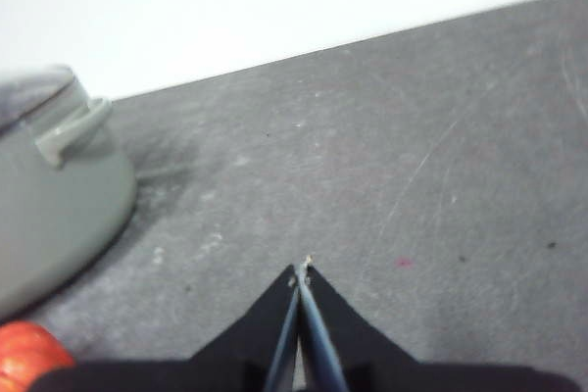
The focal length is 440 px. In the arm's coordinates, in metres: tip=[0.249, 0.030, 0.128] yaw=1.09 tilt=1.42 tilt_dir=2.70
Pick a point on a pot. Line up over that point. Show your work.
Pot: at (47, 212)
Where the gripper would land: below the image
Offset right in the image ~ -0.208 m
Offset up in the image ~ 0.179 m
Image right, in the arm's axes = (cos(yaw), sin(yaw)) = (cos(1.09), sin(1.09)) = (0.462, 0.887)
Image up, in the arm's axes = (-sin(yaw), cos(yaw)) = (-0.887, 0.462)
Move = offset right * image right + offset up * image up = -0.208 * (0.462, 0.887) + 0.179 * (-0.887, 0.462) = (-0.255, -0.102) m
Goal = tip + move = (0.249, 0.030) + (-0.255, -0.102) = (-0.006, -0.072) m
Length of the move = sqrt((-0.255)**2 + (-0.102)**2) = 0.275 m
Lined up to begin with (within 0.02 m)? 0.275 >= 0.02, so no
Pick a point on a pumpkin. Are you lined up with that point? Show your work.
Pumpkin: at (18, 364)
Where the gripper would land: below the image
Offset right in the image ~ -0.179 m
Offset up in the image ~ 0.059 m
Image right, in the arm's axes = (cos(yaw), sin(yaw)) = (cos(1.09), sin(1.09)) = (0.462, 0.887)
Image up, in the arm's axes = (-sin(yaw), cos(yaw)) = (-0.887, 0.462)
Move = offset right * image right + offset up * image up = -0.179 * (0.462, 0.887) + 0.059 * (-0.887, 0.462) = (-0.135, -0.132) m
Goal = tip + move = (0.249, 0.030) + (-0.135, -0.132) = (0.114, -0.102) m
Length of the move = sqrt((-0.135)**2 + (-0.132)**2) = 0.189 m
Lined up (within 0.02 m)? 0.189 >= 0.02, so no
